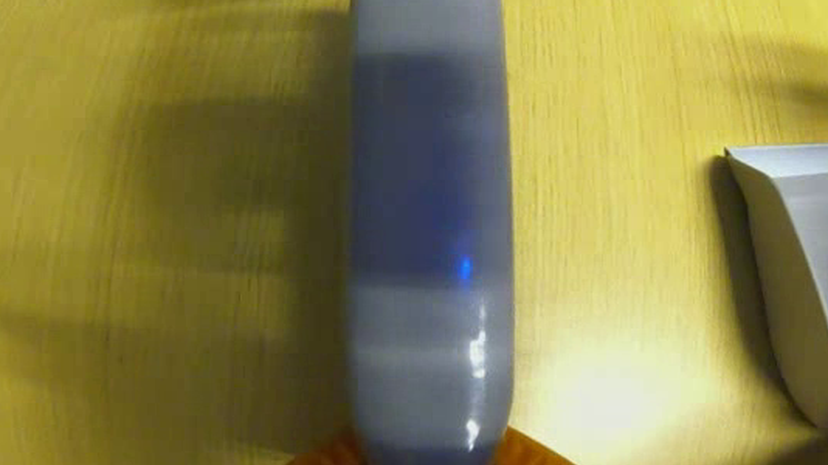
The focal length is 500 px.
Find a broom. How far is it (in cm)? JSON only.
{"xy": [430, 223], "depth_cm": 8.7}
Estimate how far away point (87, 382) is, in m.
0.135
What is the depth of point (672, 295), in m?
0.153
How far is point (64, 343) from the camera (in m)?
0.138
